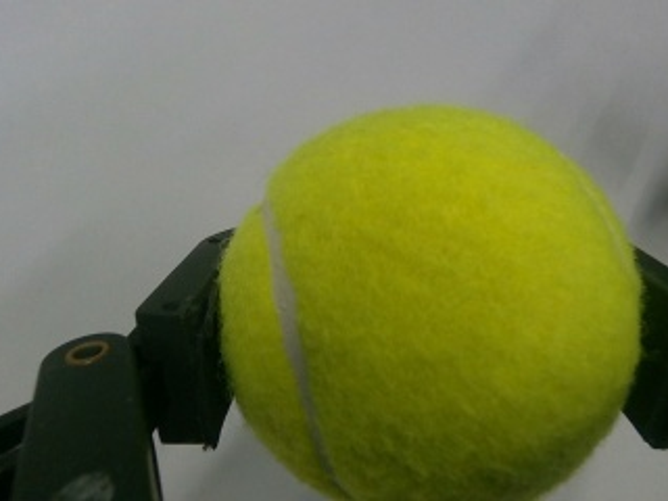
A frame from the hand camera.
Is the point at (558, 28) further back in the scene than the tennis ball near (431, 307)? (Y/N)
Y
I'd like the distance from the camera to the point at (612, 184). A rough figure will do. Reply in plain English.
Maybe 22 centimetres.
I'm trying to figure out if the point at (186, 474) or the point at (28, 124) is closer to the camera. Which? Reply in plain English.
The point at (186, 474) is closer.
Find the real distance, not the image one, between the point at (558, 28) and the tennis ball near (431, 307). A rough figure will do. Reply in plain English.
Best guess: 28 centimetres.
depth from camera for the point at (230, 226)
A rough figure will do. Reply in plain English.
18 centimetres from the camera.
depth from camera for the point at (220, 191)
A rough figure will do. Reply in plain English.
The depth is 18 centimetres.
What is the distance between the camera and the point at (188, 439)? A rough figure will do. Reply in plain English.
That's 8 centimetres.
